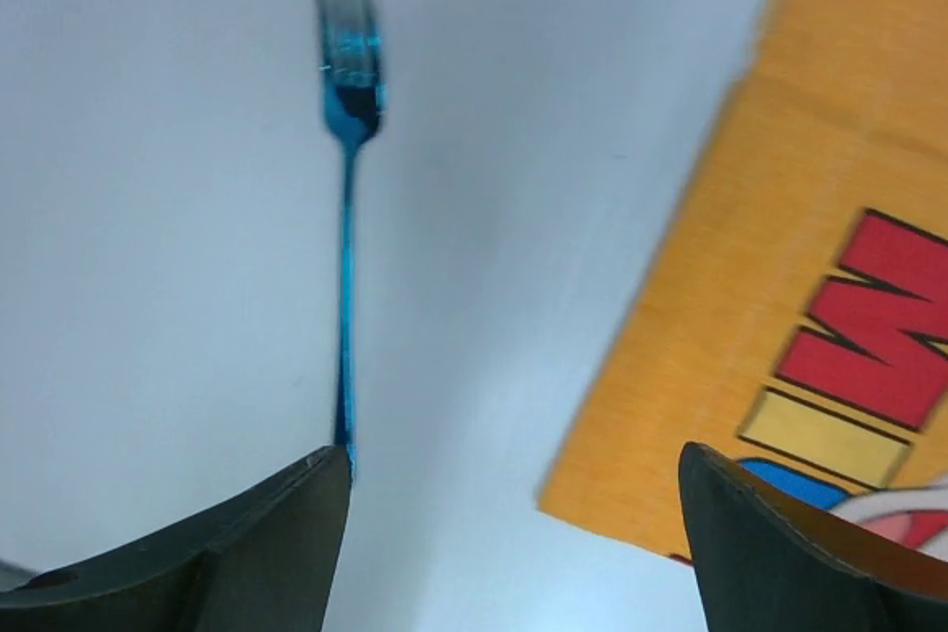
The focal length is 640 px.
> How far would the fingers have to move in a straight line to touch the fork at [353, 77]? [cm] Digits only.
17.4
